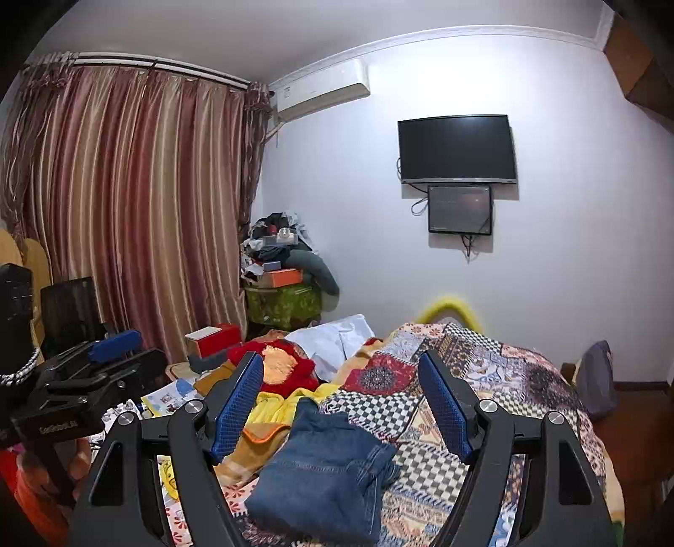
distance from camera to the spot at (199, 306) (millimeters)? 1661 mm
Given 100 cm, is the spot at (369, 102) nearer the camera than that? no
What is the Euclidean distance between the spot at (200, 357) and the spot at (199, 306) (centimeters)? 69.1 cm
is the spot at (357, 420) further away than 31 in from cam no
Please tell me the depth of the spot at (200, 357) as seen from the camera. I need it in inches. 43.0 in
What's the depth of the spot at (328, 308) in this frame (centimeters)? 212.0 cm
